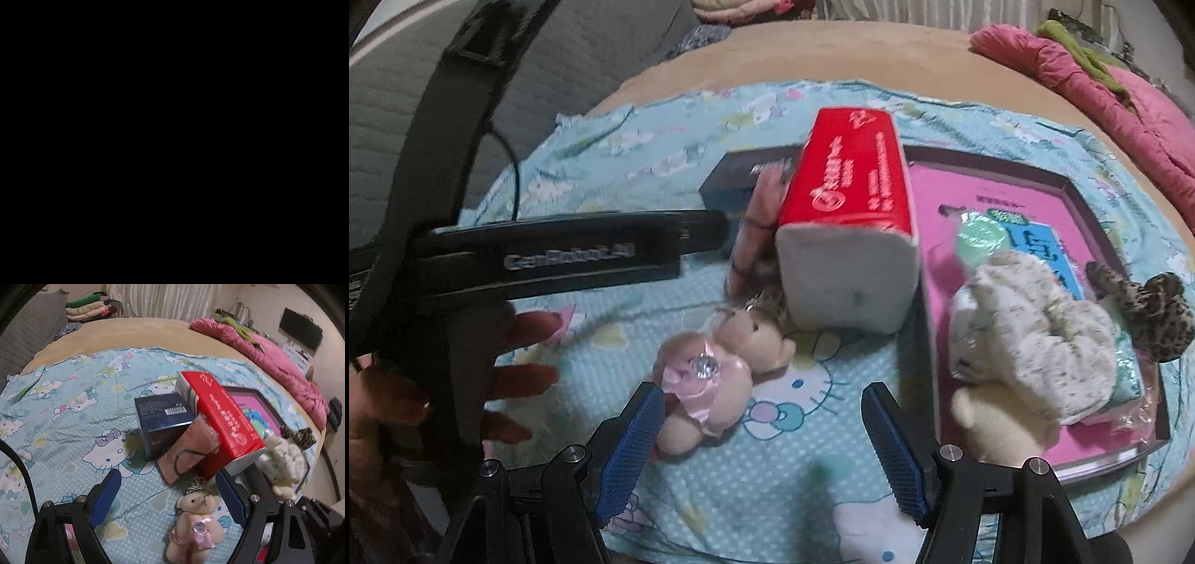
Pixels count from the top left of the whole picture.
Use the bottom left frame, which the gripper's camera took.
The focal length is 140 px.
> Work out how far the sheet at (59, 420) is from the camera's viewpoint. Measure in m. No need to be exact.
Approx. 0.21 m.
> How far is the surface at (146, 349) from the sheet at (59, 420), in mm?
Approx. 401 mm.
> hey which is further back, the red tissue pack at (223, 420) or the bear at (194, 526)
The red tissue pack.
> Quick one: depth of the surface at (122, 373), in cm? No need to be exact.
Approx. 35 cm.
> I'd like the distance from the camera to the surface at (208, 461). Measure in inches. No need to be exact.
Approx. 7 in.
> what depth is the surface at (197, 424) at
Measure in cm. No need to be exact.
Approx. 15 cm.
